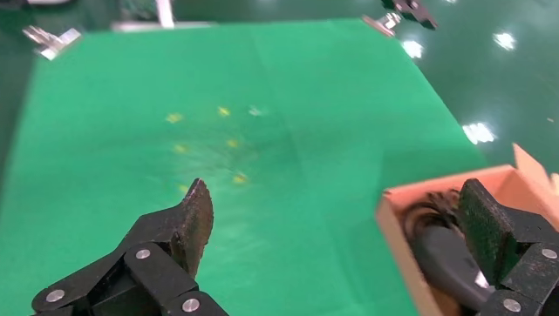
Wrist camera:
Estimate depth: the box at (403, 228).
Its depth is about 39.9 cm.

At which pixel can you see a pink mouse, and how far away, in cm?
I don't see a pink mouse.

